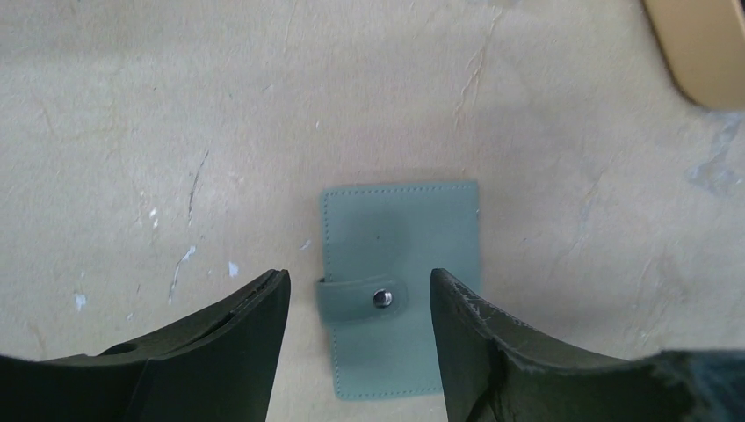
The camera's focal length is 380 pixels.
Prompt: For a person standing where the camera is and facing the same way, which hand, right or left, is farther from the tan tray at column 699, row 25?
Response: left

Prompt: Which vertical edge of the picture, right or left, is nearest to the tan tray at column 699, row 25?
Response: right

